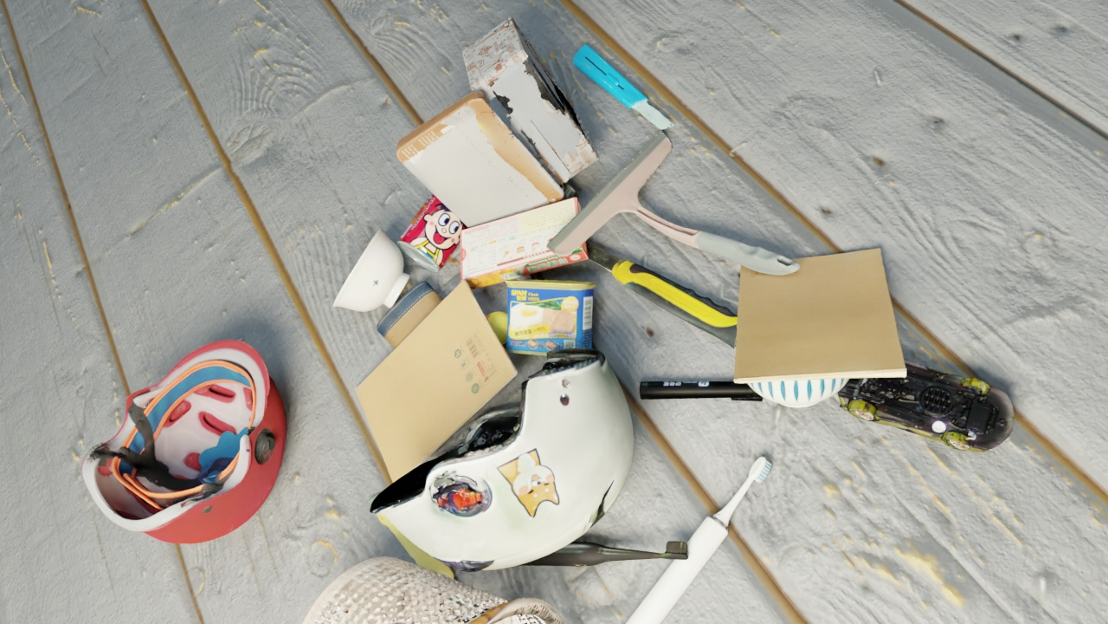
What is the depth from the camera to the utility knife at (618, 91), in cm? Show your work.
Opposite edges: (577, 51), (669, 128)
Real size across the line of sight ≈ 16.0 cm
Size in pixels = √((669 − 577)² + (128 − 51)²) = 120 px
Focal length ≈ 790 px
Distance from the camera = focal length × real size ÷ size in pixels = 790 × 16.0 ÷ 120 = 105.3 cm
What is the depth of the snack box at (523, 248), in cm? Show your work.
Opposite edges: (461, 278), (584, 245)
Real size across the line of sight ≈ 15.4 cm
Size in pixels = √((584 − 461)² + (278 − 245)²) = 127 px
Distance from the camera = focal length × real size ÷ size in pixels = 790 × 15.4 ÷ 127 = 95.8 cm
